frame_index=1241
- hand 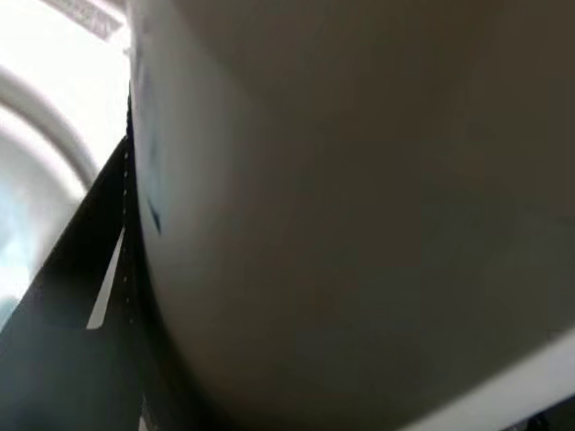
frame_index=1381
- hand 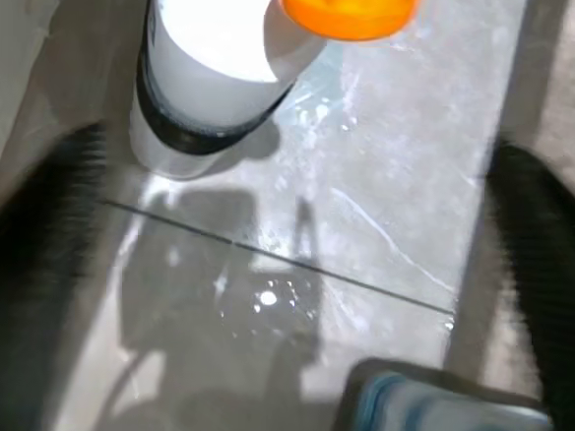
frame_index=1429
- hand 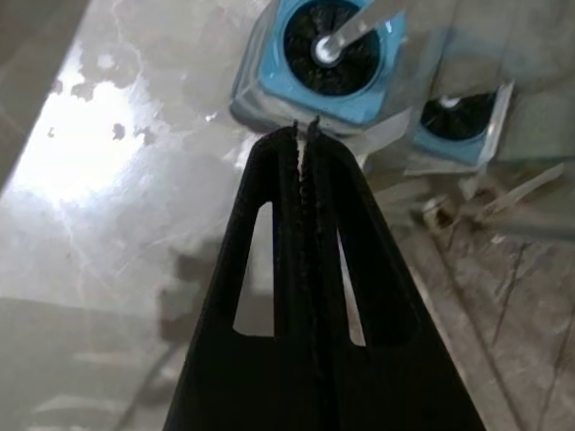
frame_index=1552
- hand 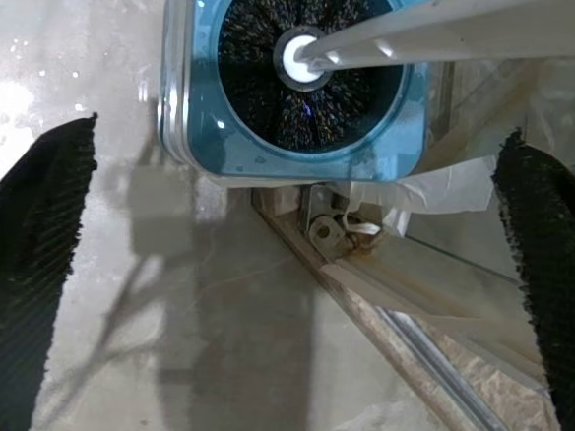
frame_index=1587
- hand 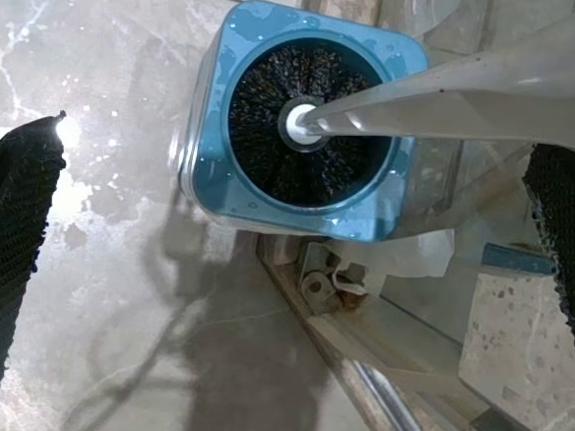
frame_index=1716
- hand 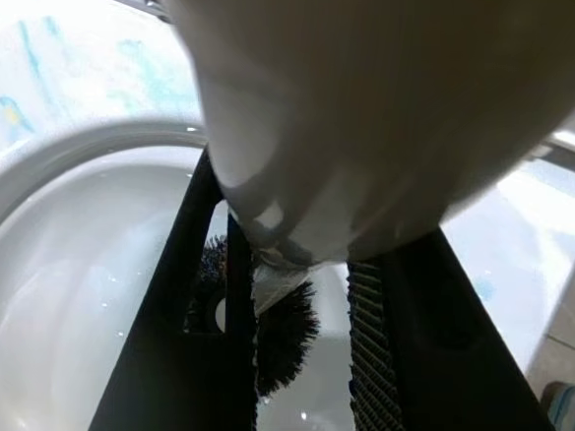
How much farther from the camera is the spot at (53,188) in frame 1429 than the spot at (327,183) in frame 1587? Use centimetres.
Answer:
29.2
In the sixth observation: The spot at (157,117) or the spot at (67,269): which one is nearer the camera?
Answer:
spot at (157,117)
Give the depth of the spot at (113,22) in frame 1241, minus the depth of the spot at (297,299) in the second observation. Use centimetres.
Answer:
-5.6
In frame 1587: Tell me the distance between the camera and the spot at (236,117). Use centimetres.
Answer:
29.5
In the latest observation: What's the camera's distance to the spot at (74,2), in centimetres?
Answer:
37.6
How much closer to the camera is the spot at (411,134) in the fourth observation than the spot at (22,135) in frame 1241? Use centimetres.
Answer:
14.0
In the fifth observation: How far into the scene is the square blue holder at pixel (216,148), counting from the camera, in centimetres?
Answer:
29.0
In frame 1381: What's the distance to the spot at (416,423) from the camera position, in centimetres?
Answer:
31.7
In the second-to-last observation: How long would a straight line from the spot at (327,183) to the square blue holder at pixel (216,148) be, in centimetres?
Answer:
5.6
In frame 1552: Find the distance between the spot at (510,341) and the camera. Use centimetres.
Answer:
24.5
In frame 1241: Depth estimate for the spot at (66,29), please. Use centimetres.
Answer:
39.1
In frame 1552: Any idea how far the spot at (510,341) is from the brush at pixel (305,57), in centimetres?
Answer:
13.3
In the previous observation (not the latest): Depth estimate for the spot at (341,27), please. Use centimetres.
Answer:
29.8
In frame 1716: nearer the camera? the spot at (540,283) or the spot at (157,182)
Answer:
spot at (540,283)
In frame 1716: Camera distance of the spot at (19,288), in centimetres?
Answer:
46.5
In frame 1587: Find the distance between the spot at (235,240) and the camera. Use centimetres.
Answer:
47.4
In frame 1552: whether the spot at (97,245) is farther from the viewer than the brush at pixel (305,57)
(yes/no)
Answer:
Yes.
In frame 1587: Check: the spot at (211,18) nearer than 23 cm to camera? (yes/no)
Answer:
No.
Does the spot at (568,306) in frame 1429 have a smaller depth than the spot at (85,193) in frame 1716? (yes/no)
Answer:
No.
